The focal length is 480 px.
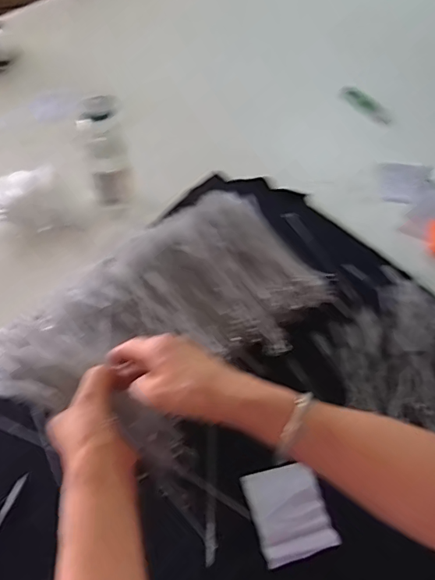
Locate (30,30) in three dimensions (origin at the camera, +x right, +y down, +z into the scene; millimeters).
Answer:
(-341, -472, 852)

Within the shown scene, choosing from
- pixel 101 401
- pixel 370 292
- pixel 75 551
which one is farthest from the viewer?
pixel 370 292

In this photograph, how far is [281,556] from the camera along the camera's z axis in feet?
1.428

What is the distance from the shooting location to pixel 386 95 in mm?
1332

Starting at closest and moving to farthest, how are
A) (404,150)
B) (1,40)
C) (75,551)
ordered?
(75,551) → (1,40) → (404,150)

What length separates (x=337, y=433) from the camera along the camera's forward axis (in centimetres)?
37.6

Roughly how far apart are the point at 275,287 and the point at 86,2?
707 millimetres

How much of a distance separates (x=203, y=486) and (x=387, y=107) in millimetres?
1230

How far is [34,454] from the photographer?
18.95 inches

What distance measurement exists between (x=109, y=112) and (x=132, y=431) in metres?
0.363

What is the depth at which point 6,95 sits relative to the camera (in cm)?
84.0

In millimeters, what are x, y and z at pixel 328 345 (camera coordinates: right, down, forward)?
(126, 63, 564)

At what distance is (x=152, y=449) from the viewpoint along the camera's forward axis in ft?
1.431

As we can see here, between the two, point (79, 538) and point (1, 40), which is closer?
point (79, 538)

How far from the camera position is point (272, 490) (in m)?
0.478

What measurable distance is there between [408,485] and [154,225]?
0.380m

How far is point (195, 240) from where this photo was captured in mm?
578

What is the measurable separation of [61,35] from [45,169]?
0.331 metres

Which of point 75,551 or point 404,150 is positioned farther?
point 404,150

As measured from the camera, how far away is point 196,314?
53.4cm

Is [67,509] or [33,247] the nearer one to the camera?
[67,509]

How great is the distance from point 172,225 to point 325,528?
35.5 cm

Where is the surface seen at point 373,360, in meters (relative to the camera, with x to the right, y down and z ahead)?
(0.172, 0.077, 0.552)
